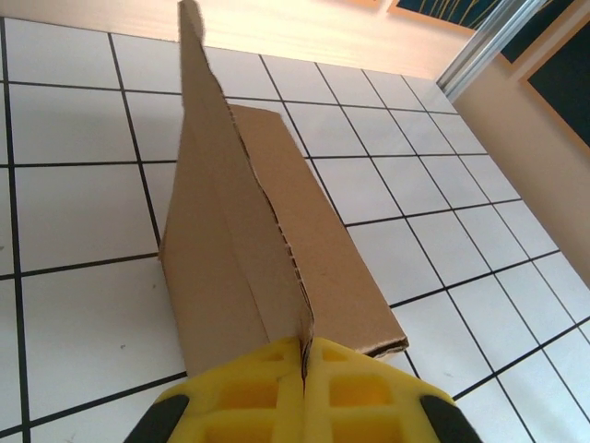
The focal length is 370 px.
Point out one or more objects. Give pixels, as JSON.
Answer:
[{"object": "paper box", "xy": [267, 249]}]

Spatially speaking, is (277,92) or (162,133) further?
(277,92)

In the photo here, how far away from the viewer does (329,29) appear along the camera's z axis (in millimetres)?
543

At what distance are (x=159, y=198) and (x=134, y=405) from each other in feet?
0.57

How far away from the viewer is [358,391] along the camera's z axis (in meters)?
0.07

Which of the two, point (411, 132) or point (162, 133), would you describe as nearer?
point (162, 133)

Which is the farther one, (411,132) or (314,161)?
(411,132)

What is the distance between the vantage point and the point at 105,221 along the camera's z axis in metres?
0.30

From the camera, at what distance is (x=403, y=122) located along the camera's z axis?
595 millimetres

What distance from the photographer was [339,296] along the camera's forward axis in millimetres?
148

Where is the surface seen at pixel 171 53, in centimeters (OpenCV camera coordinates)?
(-15.3, -21.4, 45.4)

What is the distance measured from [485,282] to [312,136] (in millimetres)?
290

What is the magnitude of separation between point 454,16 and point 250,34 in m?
0.36

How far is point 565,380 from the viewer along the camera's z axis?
0.42 meters

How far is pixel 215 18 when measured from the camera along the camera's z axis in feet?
1.52

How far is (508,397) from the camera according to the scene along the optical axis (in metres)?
0.38

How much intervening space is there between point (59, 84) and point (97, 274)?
21.2 cm

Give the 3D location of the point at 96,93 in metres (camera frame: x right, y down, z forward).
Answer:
(-0.203, -0.134, 0.373)
